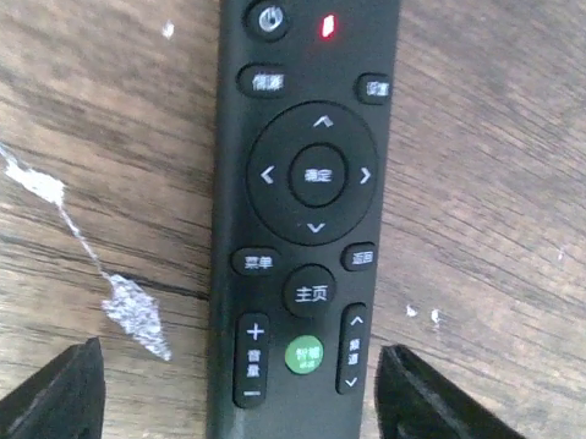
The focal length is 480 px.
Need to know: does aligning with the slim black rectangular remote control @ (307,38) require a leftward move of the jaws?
no
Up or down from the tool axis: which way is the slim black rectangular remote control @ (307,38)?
up
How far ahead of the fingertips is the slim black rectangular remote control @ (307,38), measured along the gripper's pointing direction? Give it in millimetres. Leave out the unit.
26
